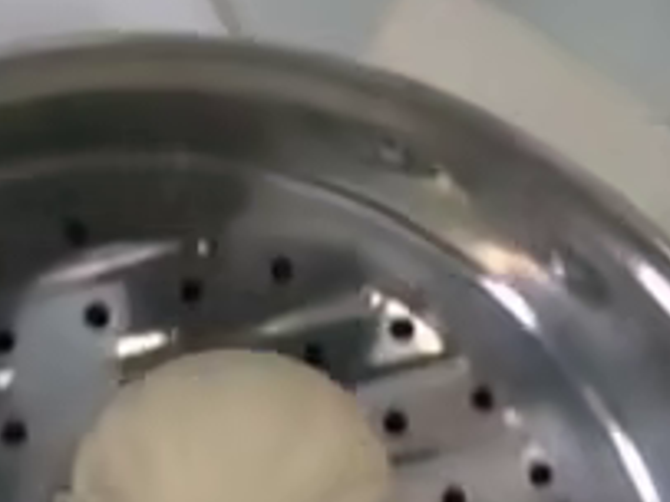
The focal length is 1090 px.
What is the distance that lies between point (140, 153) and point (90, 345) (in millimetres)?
50

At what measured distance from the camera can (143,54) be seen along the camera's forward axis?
235mm

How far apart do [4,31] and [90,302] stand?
0.20 metres

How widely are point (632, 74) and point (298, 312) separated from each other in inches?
10.50

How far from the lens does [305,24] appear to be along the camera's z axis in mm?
455

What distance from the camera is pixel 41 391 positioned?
26.5 cm

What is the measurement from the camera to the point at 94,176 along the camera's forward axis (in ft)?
0.87

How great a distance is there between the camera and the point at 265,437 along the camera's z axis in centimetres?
23.2

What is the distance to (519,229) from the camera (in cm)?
25.6

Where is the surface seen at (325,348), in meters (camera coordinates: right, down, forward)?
(-0.003, 0.025, 0.273)

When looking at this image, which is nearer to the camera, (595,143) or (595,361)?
(595,361)

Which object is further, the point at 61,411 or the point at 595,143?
the point at 595,143

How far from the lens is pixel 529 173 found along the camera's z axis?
0.794 feet

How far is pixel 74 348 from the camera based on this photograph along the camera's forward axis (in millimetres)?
268

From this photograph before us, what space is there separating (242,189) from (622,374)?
0.329 feet

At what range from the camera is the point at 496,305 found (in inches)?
10.75

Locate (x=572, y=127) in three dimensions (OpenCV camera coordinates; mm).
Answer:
(96, -50, 465)

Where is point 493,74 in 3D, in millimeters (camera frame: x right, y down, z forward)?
(63, -72, 462)

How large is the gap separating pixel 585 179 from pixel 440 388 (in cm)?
6.6
